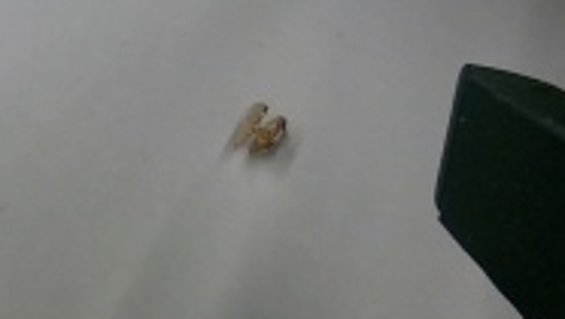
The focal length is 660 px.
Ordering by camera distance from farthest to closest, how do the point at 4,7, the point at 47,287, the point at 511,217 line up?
1. the point at 4,7
2. the point at 47,287
3. the point at 511,217

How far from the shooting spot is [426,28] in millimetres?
201

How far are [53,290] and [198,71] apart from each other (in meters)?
0.072

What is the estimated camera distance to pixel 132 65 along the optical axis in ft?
0.585

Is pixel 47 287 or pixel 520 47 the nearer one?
pixel 47 287

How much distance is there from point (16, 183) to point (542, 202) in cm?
11.5

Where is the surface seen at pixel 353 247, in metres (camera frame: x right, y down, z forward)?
(0.015, 0.020, 0.160)

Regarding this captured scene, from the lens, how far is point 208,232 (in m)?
0.156

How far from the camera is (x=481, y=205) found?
10.5 cm

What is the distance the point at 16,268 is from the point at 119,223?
2.6 cm

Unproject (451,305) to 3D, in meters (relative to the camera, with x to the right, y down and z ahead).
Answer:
(0.036, 0.032, 0.156)

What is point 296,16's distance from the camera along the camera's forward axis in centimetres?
19.7

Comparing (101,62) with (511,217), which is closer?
(511,217)

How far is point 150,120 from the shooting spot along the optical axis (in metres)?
0.170

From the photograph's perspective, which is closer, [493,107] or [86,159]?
[493,107]

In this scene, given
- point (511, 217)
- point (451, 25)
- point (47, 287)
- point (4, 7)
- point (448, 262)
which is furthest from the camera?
point (451, 25)

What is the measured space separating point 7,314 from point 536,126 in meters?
0.109

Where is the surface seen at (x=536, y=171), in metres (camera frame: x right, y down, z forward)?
(0.032, 0.001, 0.095)

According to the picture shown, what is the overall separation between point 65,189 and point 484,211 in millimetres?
96

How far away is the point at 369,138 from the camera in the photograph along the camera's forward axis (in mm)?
177

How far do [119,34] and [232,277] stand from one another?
0.258 ft

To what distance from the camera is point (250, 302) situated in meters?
0.149

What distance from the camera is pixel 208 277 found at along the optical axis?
0.150 meters
